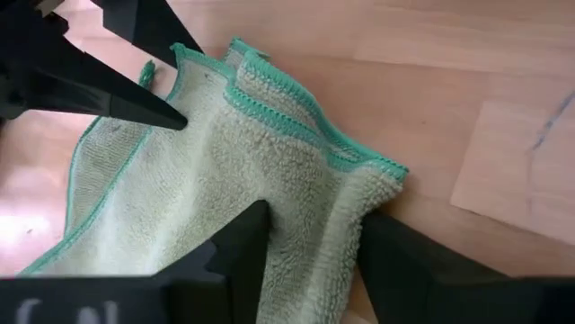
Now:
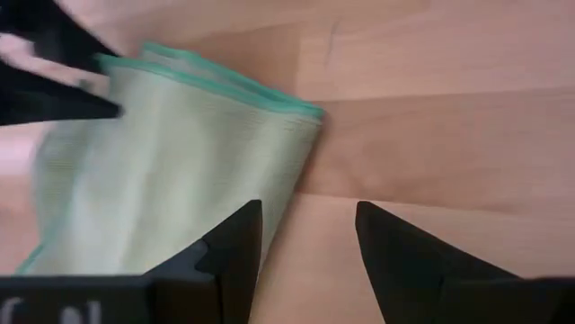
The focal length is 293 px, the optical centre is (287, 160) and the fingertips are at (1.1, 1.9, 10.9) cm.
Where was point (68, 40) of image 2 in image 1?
[149, 18]
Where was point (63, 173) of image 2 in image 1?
[104, 170]
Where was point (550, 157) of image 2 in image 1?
out of view
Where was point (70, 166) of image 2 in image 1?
[113, 164]
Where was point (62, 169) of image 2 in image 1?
[103, 165]
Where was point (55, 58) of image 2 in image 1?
[126, 35]
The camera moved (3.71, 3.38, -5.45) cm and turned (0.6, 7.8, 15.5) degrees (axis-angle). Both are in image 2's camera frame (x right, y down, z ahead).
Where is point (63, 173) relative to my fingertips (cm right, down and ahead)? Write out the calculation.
Match in image 1: (104, 170)
Lens distortion: small
Without the rotation = (104, 170) rotated by (-0.6, -7.8, -15.5) degrees = (54, 234)
Parallax in y = 234 - 173 = 61 px
Pixels from centre = 234 - 160 = 74 px
Depth = (focal length × move down - pixels from centre × move ahead) / parallax = (293 × 3.38 - 74 × (-5.45)) / 61 = (990.34 - (-403.3)) / 61 = 1393.64 / 61 = 22.8 cm
Right of the camera ≈ -17.6 cm
Down from the camera ≈ 1.0 cm
Offset = (right, down, depth) - fingertips = (-17.6, 1.0, 22.8) - (1.1, 1.9, 10.9) = (-18.7, -0.9, 11.9) cm
Would the fingertips close on that exact spot? no
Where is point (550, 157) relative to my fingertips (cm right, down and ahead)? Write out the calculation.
Match in image 1: out of view, so can't triangulate
Depth ≈ 10.6 cm
Right of the camera = (x - centre x) × depth / focal length = (550 - 287) × 10.6 / 293 = 9.5 cm
Down from the camera = (y - centre y) × depth / focal length = (157 - 160) × 10.6 / 293 = -0.1 cm
Offset = (right, down, depth) - fingertips = (9.5, -0.1, 10.6) - (1.1, 1.9, 10.9) = (8.4, -2.0, -0.3) cm
Would the fingertips close on that exact spot? no
